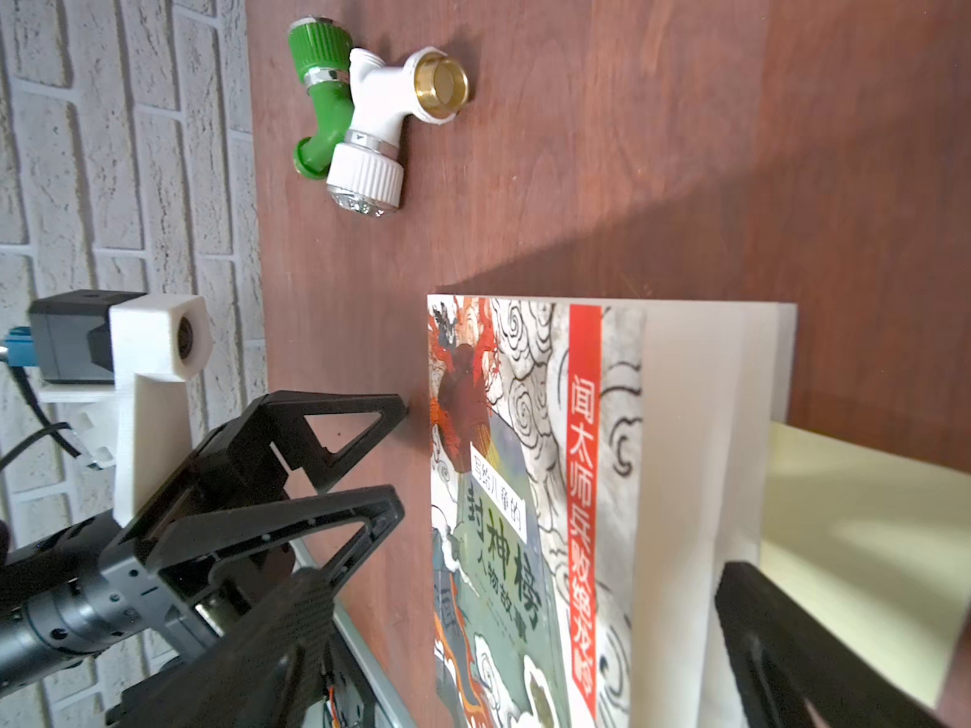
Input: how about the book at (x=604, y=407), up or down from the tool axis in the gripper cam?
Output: Up.
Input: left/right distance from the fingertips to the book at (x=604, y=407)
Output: 1.7 centimeters right.
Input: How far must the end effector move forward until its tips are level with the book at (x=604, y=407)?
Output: 2.0 centimeters.
